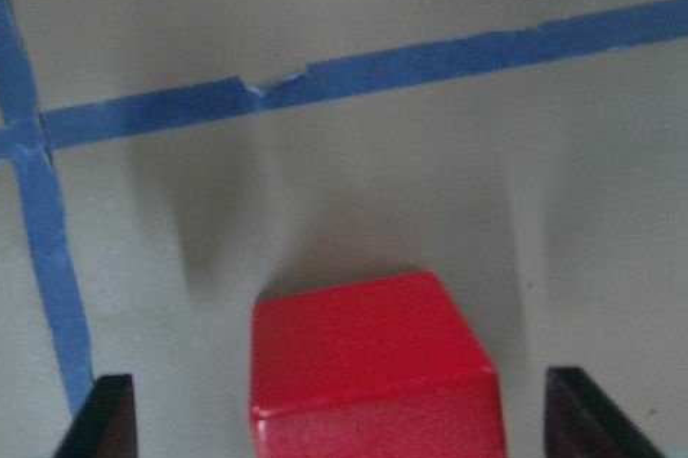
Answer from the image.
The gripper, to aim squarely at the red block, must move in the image up.
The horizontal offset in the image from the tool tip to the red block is 0.2 inches right.
